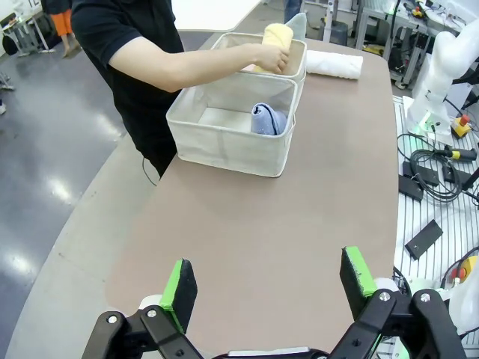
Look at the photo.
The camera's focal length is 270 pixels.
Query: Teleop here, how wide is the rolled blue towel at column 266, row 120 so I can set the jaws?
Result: about 5.9 cm
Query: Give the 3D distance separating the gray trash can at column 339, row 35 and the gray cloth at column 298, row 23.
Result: about 171.9 cm
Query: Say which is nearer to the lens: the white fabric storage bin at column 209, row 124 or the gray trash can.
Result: the white fabric storage bin
